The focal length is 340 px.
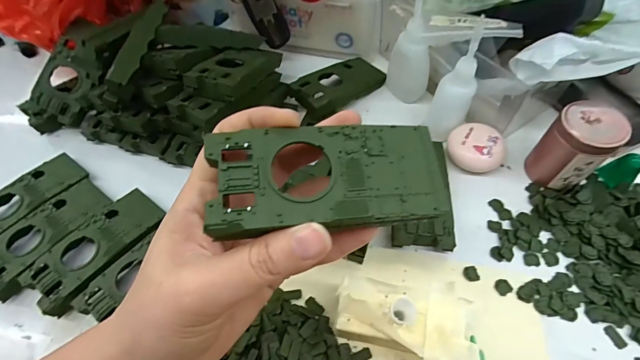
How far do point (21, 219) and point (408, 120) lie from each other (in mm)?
365

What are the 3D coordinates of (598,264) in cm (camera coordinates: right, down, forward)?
(20.6, 6.3, 25.3)

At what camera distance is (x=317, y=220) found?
14.0cm

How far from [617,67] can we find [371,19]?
0.218 metres

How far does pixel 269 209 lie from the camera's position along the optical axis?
13.9 cm

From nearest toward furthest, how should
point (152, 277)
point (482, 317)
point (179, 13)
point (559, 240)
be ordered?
point (152, 277) → point (482, 317) → point (559, 240) → point (179, 13)

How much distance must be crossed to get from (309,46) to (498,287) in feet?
1.020

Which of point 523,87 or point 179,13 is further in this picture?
point 179,13

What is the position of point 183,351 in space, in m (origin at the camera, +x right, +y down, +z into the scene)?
(-0.058, 0.073, 0.146)

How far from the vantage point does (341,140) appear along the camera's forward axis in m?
0.155

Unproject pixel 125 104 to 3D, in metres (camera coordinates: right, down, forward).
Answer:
(-0.177, -0.069, 0.310)

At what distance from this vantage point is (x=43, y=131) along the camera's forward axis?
0.358 meters

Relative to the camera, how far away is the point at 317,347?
9.03 inches

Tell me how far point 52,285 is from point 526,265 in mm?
358

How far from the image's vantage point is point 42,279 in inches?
10.25

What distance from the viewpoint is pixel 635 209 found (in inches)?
10.48

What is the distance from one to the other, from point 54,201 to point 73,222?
0.035 meters

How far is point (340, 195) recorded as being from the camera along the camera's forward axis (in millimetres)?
145

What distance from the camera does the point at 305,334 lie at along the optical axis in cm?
23.6

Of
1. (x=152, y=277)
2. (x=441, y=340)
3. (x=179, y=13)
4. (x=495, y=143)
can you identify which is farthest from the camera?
(x=179, y=13)

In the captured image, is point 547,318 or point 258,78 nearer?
point 547,318

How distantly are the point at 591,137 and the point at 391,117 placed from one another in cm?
16.8

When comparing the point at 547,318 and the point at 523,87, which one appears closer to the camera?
the point at 547,318
